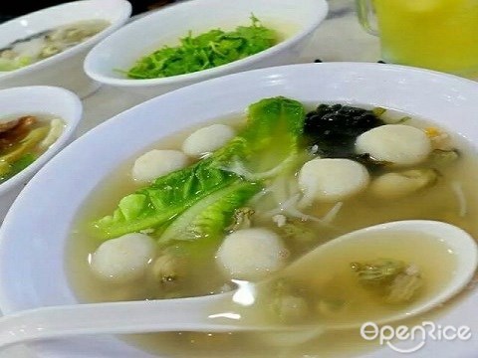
how long is the white fish ball at column 395, row 144 actually, not in the image
(Unit: centimetres) Answer in a sentence. The physical length of the white fish ball at column 395, row 144 comes to roughly 3.4 centimetres.
The dark seaweed piece at column 340, row 130 — depth in centimetres? Answer in a sentence. From where the picture was taken, the dark seaweed piece at column 340, row 130 is about 42.9 centimetres away.
For this image, determine the depth of the lettuce leaf at column 213, row 172. (Unit: centimetres) Answer in a sentence. Seen from the camera, the lettuce leaf at column 213, row 172 lies at a depth of 41.4 centimetres.
